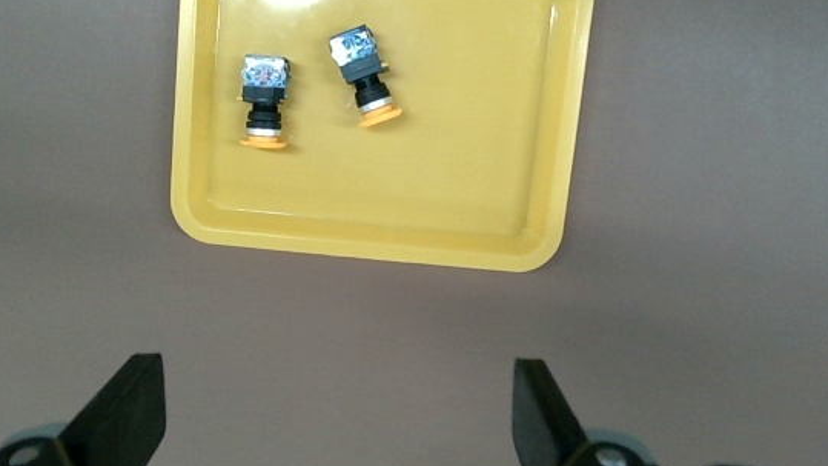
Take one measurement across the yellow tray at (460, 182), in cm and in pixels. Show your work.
Physical size ~ 33.5 cm
Edges: (177, 79), (576, 116)
Size in the image = sqrt((576 - 177)**2 + (116 - 79)**2) = 401 px
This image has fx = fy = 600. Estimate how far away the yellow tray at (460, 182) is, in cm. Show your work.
Depth = focal length * physical size / size in the image = 600 * 33.5 / 401 = 50.1 cm
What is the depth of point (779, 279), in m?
0.54
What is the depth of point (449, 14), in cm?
51.1
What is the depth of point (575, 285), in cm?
53.9
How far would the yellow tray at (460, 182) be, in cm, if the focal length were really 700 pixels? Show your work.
Depth = focal length * physical size / size in the image = 700 * 33.5 / 401 = 58.5 cm
